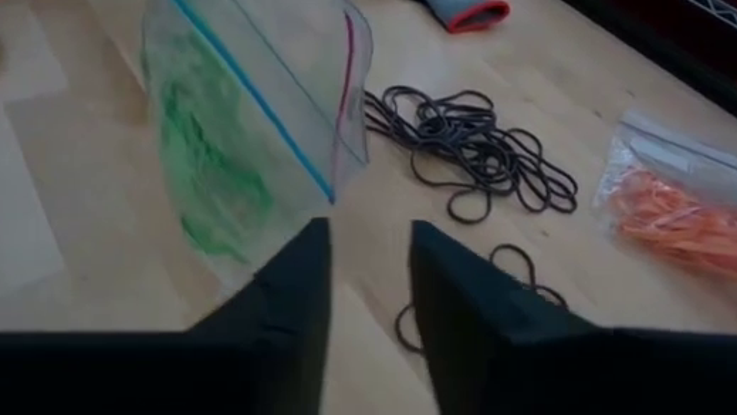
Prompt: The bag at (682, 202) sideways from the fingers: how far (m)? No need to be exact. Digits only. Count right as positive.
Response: +0.25

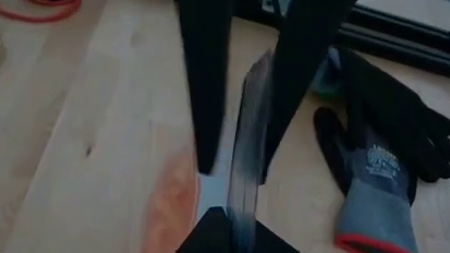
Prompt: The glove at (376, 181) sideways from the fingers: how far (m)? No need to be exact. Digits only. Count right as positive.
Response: +0.18

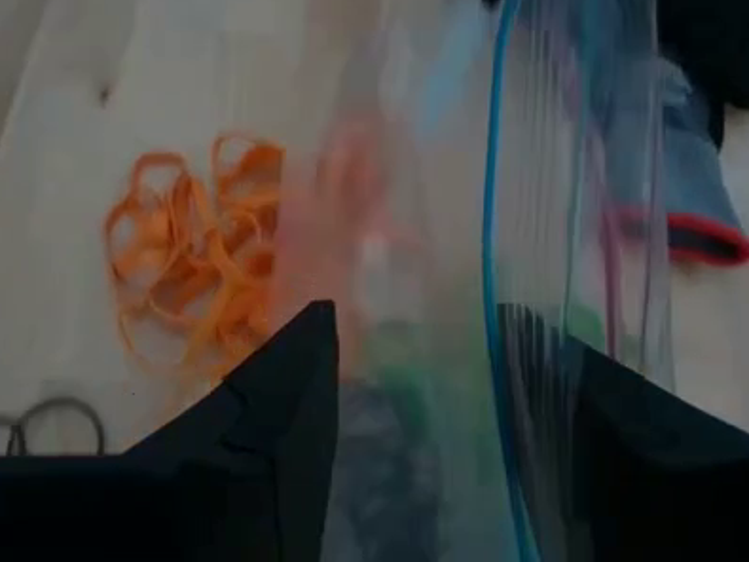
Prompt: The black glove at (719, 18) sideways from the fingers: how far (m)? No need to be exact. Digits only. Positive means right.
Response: +0.21

